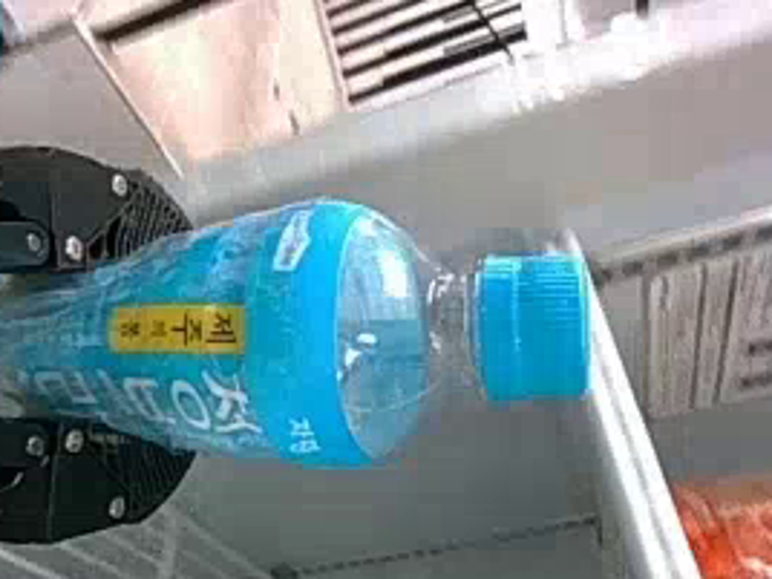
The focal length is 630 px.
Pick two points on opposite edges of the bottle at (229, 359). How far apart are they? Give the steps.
Real span ≈ 4.7 cm
Edges: (229, 223), (229, 453)
Span in pixels = 453 - 223 = 230 px
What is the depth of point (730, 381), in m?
0.360
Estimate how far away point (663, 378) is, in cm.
35.5
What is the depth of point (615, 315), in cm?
31.0
